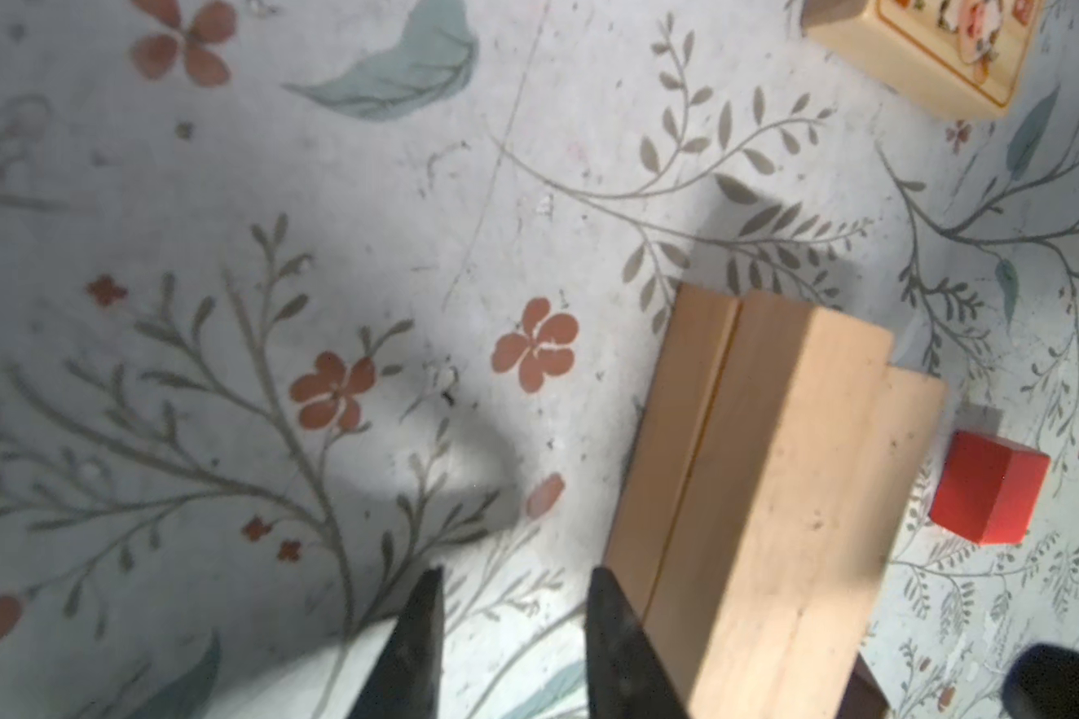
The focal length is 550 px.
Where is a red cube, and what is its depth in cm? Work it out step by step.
Location: (988, 498)
Opposite edges: (969, 541), (1005, 439)
Apparent size = sqrt((1005 - 969)**2 + (541 - 439)**2) = 108 px
Real size ~ 3.2 cm
Distance from the camera = focal length * real size / apparent size = 550 * 3.2 / 108 = 16.3 cm
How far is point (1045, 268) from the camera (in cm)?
18.4
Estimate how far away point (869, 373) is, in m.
0.099
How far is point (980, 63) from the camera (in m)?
0.120
